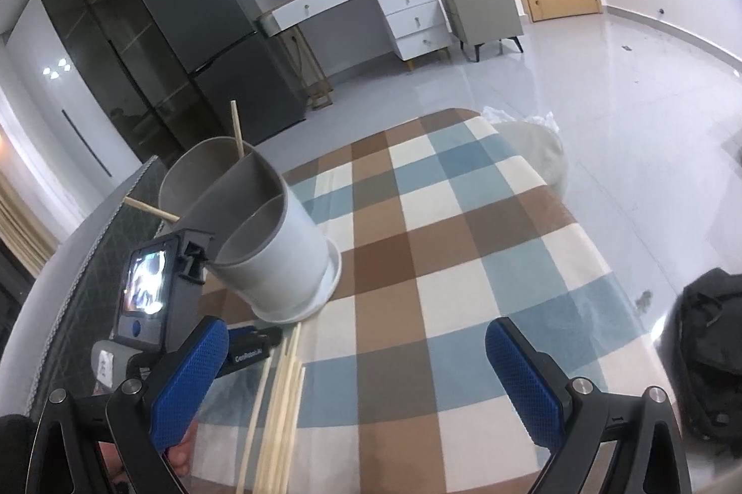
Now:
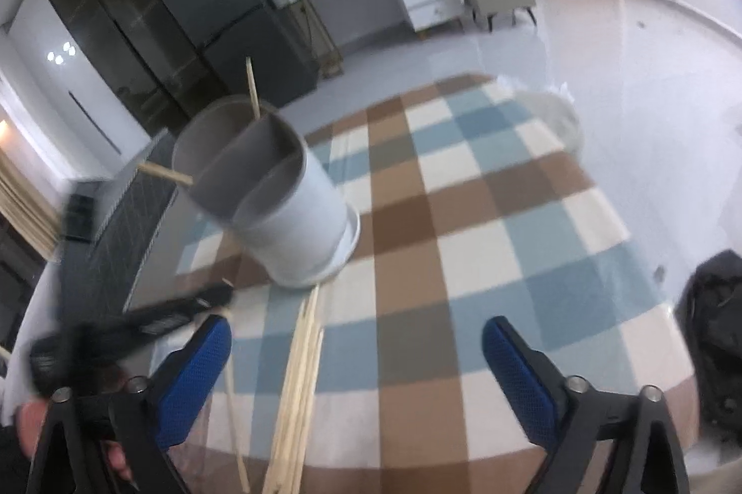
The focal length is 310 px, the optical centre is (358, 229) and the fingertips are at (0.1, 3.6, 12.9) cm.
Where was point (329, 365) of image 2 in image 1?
[310, 401]
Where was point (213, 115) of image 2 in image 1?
[199, 152]
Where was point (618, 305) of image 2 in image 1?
[597, 339]
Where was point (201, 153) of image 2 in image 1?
[186, 191]
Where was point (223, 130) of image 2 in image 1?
[209, 167]
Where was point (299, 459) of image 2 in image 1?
[282, 490]
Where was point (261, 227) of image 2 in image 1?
[244, 266]
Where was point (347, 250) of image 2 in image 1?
[328, 288]
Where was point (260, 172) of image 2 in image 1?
[244, 212]
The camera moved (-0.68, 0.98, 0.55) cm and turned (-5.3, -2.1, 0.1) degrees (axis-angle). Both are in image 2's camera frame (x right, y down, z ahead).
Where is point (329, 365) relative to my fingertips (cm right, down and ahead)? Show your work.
Same point in image 1: (310, 401)
Lens distortion: too large to triangulate
Depth by eye ≈ 23.9 cm
Right of the camera ≈ -2.4 cm
Down from the camera ≈ 11.3 cm
From the fingertips = (right, down, depth) − fingertips = (-2.4, 11.3, 23.9) − (0.1, 3.6, 12.9) = (-2.5, 7.7, 11.0) cm
Between the fingers? no
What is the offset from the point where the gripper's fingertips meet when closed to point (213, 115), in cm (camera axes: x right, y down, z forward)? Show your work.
Same point in image 1: (199, 152)
Lens distortion: too large to triangulate
Depth by eye ≈ 26.0 cm
Right of the camera ≈ -13.9 cm
Down from the camera ≈ -10.9 cm
From the fingertips = (right, down, depth) − fingertips = (-13.9, -10.9, 26.0) − (0.1, 3.6, 12.9) = (-14.0, -14.5, 13.1) cm
Between the fingers? no
